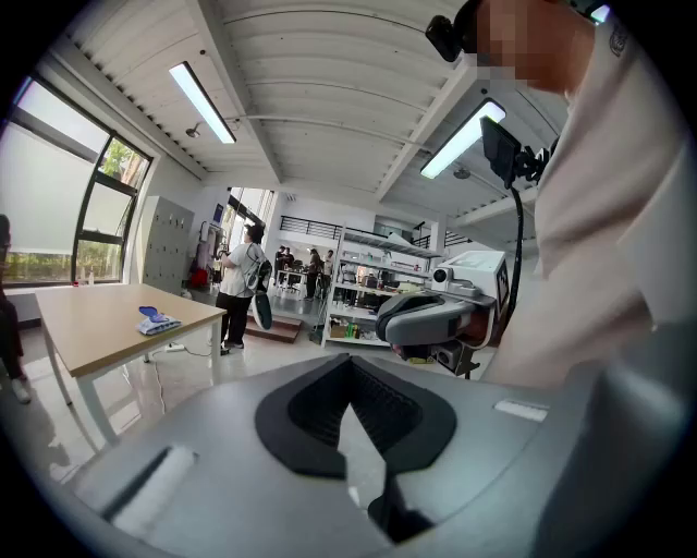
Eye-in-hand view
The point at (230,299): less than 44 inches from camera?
no
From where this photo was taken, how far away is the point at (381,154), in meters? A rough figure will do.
2.04 meters
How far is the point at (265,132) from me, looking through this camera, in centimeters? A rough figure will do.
174 centimeters
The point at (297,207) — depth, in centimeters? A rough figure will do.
521 centimeters
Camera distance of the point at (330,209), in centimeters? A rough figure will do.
531 centimeters
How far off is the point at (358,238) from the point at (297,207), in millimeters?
3432 millimeters
